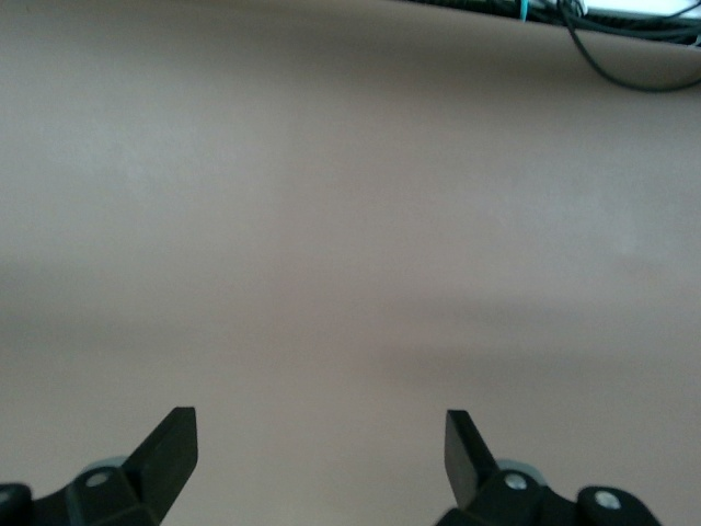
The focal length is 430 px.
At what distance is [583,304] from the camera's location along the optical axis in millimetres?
594

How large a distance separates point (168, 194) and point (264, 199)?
4.90 inches

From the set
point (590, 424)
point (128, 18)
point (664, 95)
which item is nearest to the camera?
point (128, 18)

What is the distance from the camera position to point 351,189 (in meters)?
0.559

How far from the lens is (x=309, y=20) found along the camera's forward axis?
0.532m

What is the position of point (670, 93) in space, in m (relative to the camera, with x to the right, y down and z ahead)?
(0.429, -0.231, 0.567)

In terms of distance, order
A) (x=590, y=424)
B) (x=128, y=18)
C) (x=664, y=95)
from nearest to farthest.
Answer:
1. (x=128, y=18)
2. (x=664, y=95)
3. (x=590, y=424)

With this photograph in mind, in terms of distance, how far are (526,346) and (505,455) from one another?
6.47 inches

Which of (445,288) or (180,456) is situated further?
(445,288)

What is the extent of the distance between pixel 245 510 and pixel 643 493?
59.1 centimetres

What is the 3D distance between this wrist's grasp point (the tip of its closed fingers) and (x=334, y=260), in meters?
0.410

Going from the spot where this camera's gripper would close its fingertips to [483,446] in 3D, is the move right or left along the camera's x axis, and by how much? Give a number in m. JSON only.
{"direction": "right", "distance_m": 0.049}

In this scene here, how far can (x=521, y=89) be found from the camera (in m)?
0.556

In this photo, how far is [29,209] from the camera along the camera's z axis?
1.774 ft

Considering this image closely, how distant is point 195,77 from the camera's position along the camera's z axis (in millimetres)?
533

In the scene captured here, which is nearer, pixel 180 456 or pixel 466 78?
pixel 180 456

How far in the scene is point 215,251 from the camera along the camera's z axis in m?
0.559

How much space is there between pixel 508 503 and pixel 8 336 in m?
0.677

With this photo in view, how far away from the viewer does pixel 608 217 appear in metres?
0.582

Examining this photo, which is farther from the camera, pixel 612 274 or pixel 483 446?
pixel 612 274

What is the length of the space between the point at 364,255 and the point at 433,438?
0.925ft

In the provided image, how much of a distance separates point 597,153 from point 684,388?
0.369 m

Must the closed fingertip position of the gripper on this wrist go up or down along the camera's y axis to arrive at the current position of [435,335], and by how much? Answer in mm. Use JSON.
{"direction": "down", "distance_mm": 39}

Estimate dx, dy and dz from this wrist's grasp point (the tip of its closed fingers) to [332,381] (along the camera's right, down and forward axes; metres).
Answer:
(-0.018, 0.103, 0.424)

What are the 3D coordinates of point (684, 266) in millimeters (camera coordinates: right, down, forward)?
(469, 3, 595)

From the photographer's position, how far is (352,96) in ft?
1.790

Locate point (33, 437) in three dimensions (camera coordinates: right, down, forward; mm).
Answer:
(-438, 237, 575)
